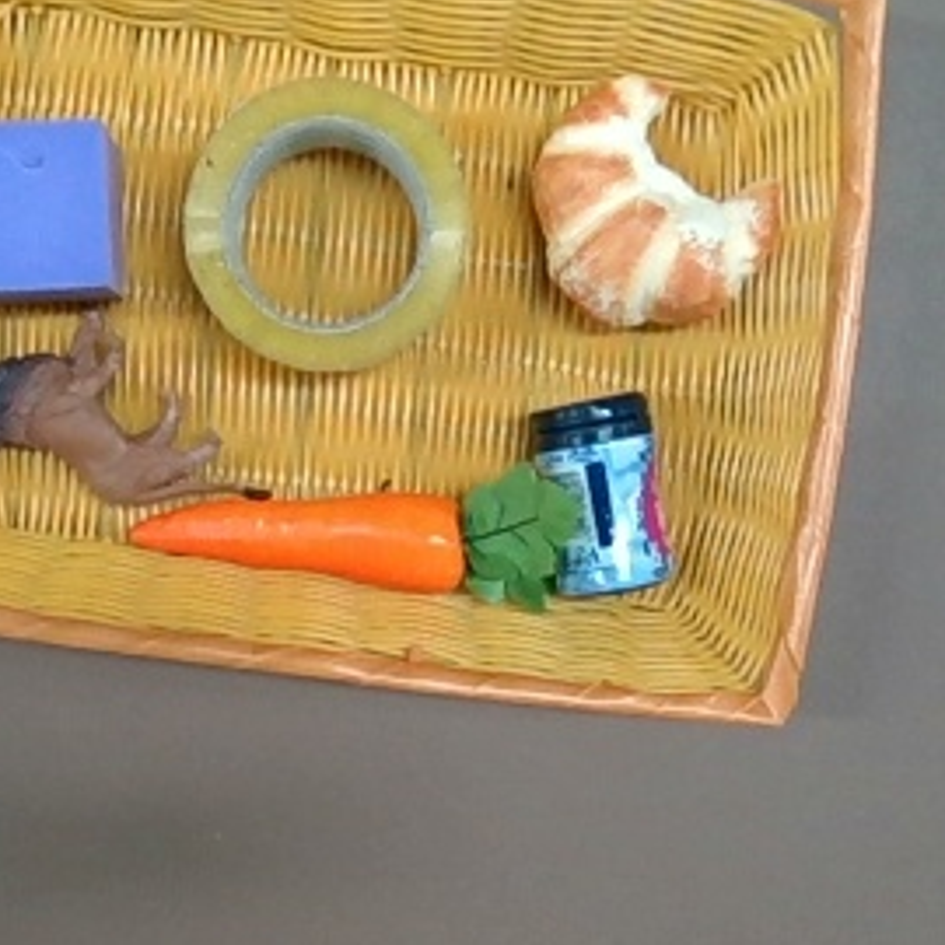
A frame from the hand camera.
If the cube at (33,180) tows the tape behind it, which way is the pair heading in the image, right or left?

Left

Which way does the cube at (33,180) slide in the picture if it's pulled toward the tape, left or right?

Right

